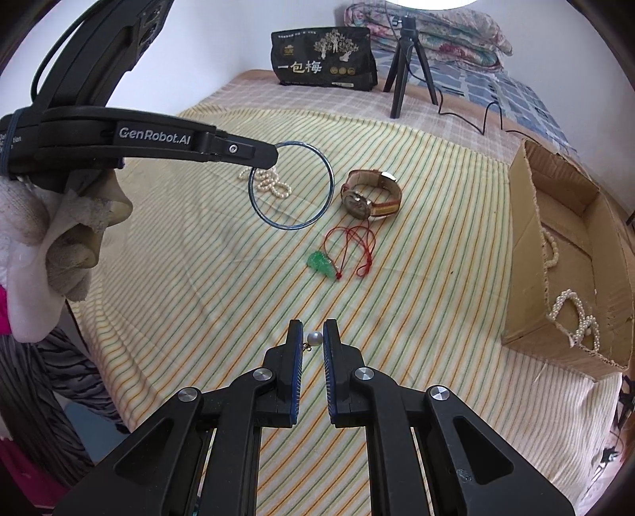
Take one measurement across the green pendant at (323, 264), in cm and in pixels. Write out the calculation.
Physical size ≈ 2.7 cm
Opposite edges: (309, 255), (336, 272)
Size in pixels = √((336 - 309)² + (272 - 255)²) = 32 px
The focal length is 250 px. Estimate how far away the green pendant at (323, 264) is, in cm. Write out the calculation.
Distance from the camera = focal length × physical size / size in pixels = 250 × 2.7 / 32 = 21.1 cm
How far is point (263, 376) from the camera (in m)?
0.072
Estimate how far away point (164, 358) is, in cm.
17.6
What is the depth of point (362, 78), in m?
0.383
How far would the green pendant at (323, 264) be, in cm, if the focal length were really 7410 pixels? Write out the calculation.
Distance from the camera = focal length × physical size / size in pixels = 7410 × 2.7 / 32 = 625.2 cm
